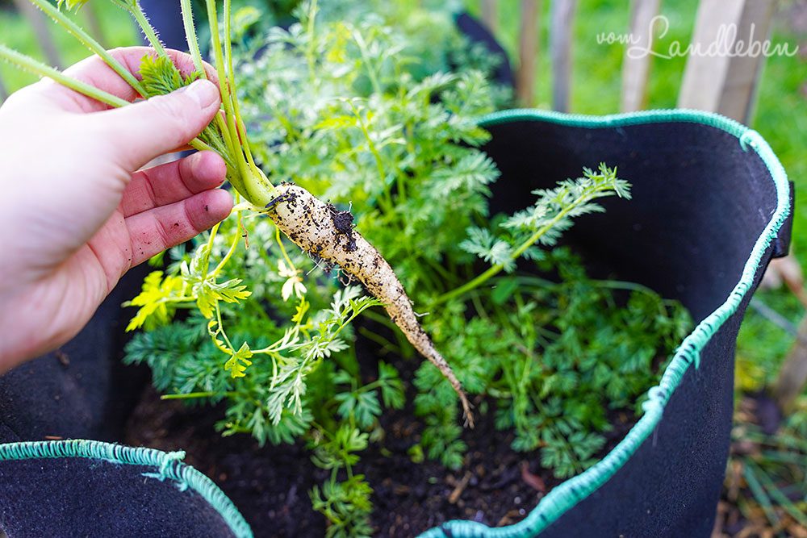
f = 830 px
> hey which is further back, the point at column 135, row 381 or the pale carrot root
The point at column 135, row 381.
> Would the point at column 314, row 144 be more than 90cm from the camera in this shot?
No.
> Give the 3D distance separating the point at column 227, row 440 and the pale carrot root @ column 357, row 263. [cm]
14cm.
